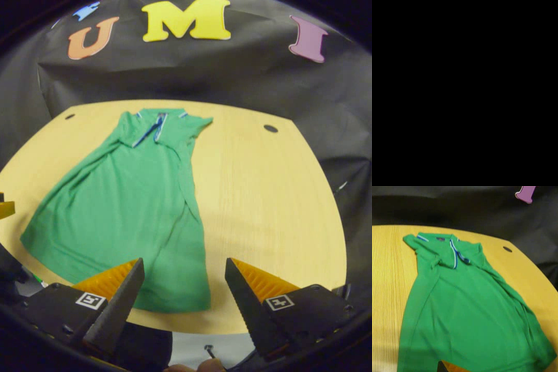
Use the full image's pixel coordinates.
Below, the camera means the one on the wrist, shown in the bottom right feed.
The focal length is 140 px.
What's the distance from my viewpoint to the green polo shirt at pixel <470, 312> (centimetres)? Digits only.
23.3
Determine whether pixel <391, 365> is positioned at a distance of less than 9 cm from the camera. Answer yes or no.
No.
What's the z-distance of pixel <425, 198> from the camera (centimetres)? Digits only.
43.6
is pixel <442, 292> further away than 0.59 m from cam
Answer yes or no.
No.
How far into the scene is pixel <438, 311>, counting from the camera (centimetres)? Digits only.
20.8
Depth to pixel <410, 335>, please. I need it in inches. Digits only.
6.2
